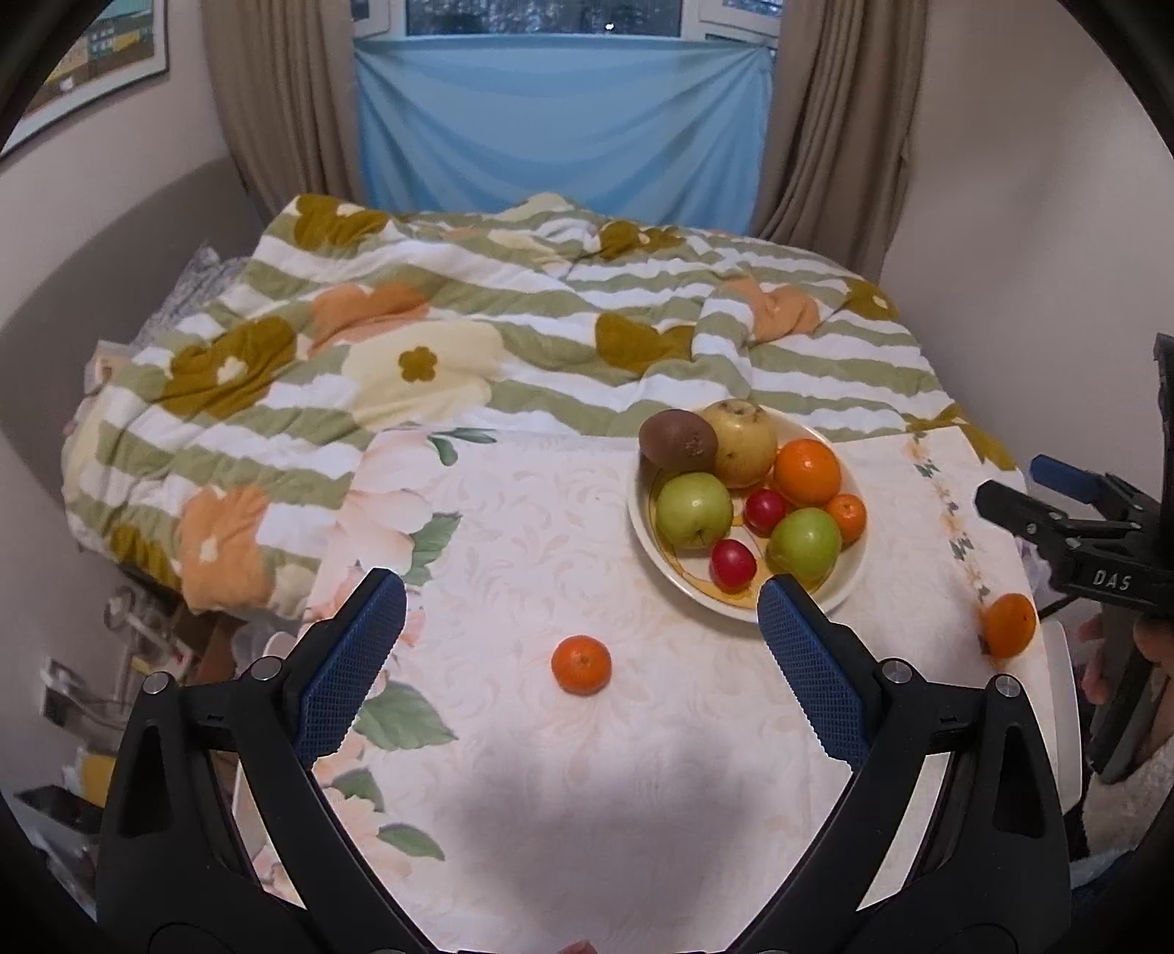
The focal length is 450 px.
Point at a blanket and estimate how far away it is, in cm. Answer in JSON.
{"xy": [210, 468], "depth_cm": 57.2}
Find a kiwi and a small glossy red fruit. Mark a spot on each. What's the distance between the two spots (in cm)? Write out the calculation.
Kiwi: pixel (679, 442), depth ~ 29.2 cm
Small glossy red fruit: pixel (731, 561), depth ~ 28.5 cm
Offset in the image plane ~ 8.8 cm
Depth offset = 29.2 - 28.5 = 0.7 cm
Straight-line distance = sqrt(offset in the image plane**2 + depth offset**2) = sqrt(8.8**2 + 0.7**2) = 8.8 cm
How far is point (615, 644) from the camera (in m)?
0.28
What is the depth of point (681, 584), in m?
0.27
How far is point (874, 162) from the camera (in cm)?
96.8
